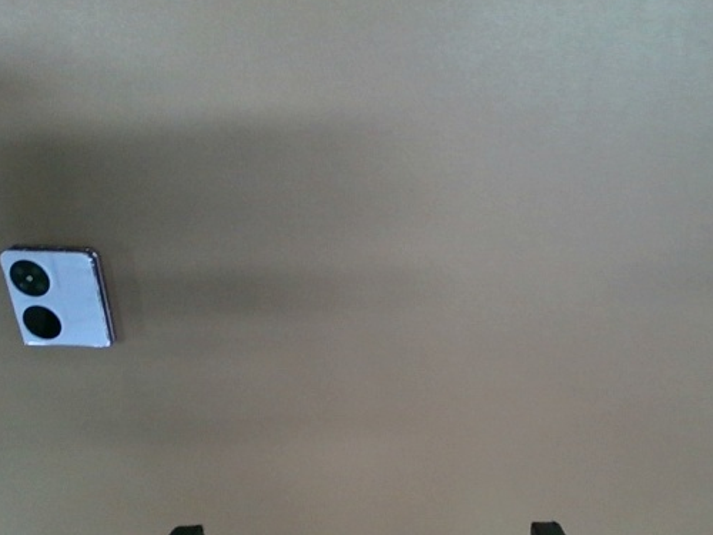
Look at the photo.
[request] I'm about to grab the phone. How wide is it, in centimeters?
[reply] 8 cm
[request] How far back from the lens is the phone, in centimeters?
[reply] 45 cm
